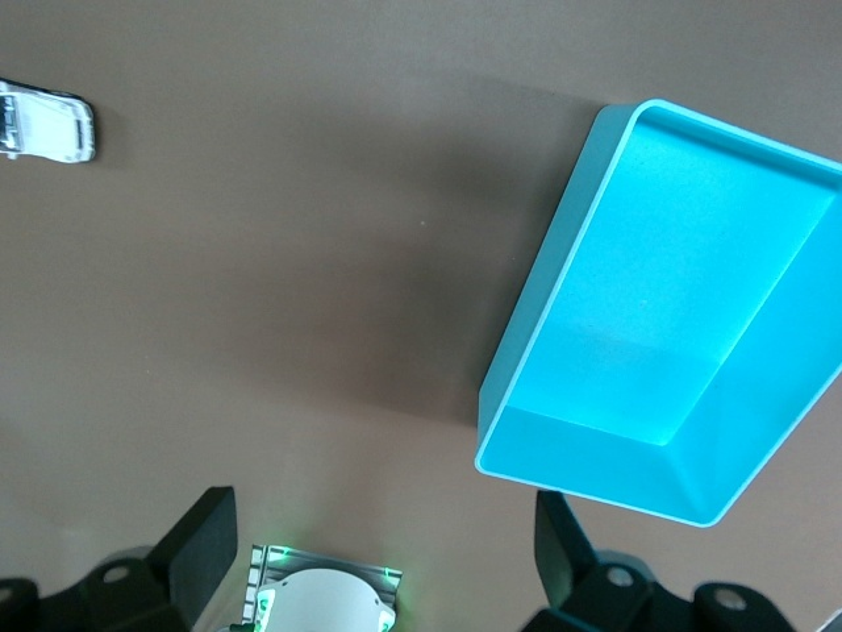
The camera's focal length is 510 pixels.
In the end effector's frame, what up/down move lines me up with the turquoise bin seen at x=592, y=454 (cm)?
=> 12 centimeters down
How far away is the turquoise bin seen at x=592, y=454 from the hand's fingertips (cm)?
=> 39 centimeters
